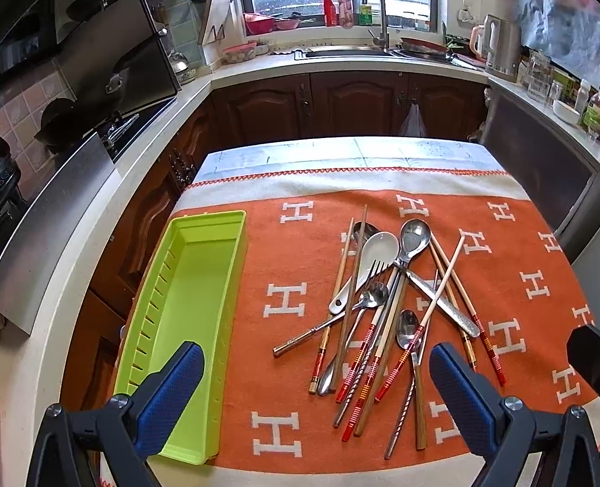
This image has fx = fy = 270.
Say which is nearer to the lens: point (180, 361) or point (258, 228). Point (180, 361).
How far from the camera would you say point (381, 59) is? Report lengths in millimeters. About 776 mm.
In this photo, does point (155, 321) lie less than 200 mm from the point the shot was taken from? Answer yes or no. no
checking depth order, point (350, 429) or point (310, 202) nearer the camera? Point (350, 429) is closer to the camera.
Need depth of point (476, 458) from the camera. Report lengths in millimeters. It's 152 mm away.
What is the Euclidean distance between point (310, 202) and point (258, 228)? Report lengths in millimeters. Straight line: 90 mm.
